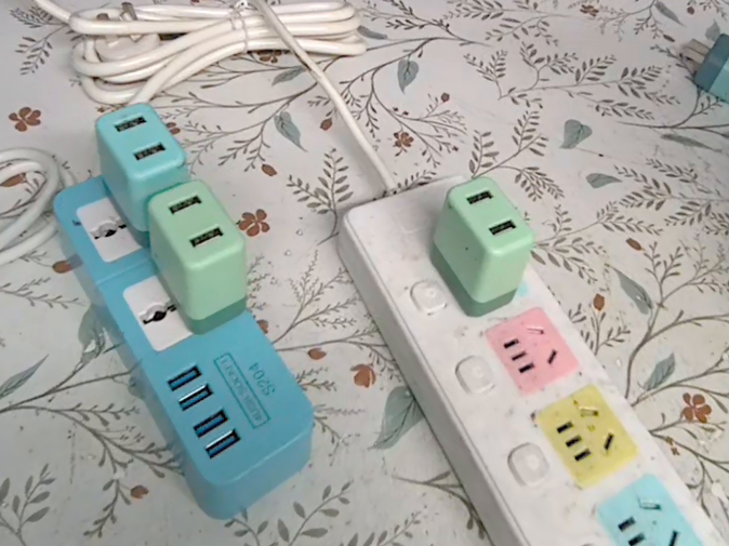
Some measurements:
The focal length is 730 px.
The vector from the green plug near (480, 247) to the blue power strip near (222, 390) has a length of 11.9 cm.
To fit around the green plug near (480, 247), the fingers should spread 4.6 cm.
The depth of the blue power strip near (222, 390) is 29.4 cm.
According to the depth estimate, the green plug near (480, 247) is 31.0 cm from the camera.
